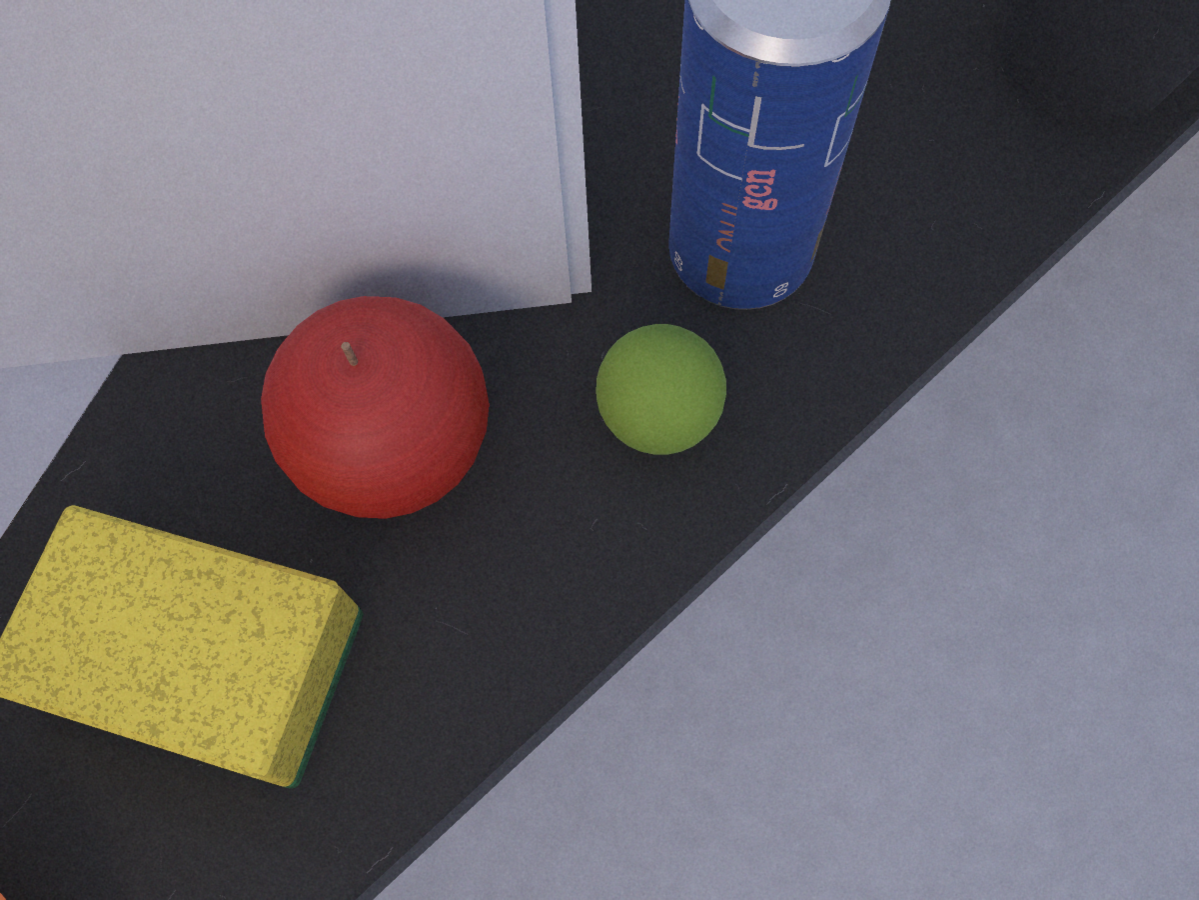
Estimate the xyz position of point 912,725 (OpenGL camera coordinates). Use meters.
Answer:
(0.289, -0.254, -1.019)

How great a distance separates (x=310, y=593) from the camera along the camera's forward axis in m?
0.325

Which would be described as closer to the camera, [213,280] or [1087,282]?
[213,280]

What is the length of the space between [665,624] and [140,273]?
0.206 metres

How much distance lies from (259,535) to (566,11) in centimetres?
19.8

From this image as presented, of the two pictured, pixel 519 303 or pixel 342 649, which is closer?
pixel 342 649

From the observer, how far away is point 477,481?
376 millimetres

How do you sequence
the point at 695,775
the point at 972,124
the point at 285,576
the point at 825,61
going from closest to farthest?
the point at 825,61
the point at 285,576
the point at 972,124
the point at 695,775

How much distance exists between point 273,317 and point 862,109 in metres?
0.237

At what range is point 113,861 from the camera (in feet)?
1.093

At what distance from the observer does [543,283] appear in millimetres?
385

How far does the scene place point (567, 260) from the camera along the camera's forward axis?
0.373m

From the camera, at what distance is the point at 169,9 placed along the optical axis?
0.832ft

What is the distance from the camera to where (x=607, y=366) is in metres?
0.353

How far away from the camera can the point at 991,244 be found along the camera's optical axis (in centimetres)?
40.6

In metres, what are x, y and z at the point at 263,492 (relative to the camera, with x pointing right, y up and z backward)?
(-0.114, -0.014, -0.376)

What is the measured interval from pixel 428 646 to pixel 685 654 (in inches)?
28.25

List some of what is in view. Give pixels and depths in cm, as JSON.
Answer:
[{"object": "sponge", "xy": [179, 645], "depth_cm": 32.1}]
